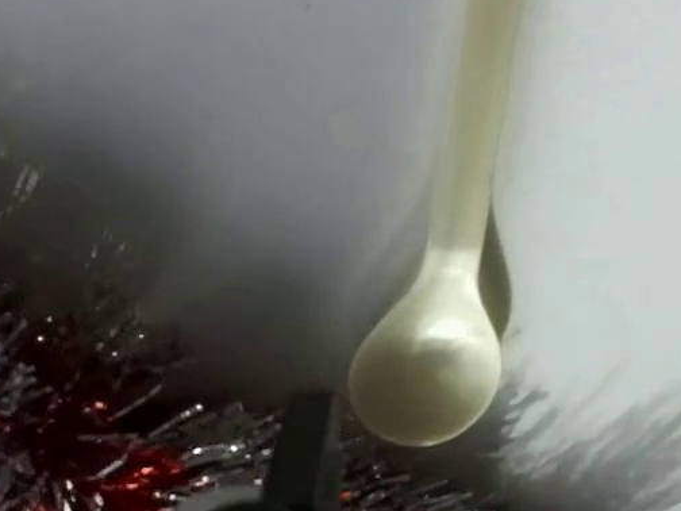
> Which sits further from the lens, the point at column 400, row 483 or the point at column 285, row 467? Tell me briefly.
The point at column 400, row 483 is the farther one.
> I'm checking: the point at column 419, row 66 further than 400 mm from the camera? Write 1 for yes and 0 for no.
0
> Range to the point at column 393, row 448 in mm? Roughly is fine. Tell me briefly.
Roughly 253 mm.
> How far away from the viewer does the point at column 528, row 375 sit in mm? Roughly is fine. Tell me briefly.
That's 241 mm.
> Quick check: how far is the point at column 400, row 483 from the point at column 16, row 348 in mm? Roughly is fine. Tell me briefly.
102 mm or so.
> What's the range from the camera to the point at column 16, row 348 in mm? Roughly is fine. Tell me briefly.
205 mm, roughly.
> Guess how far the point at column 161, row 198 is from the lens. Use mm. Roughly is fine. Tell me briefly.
Its depth is about 201 mm.
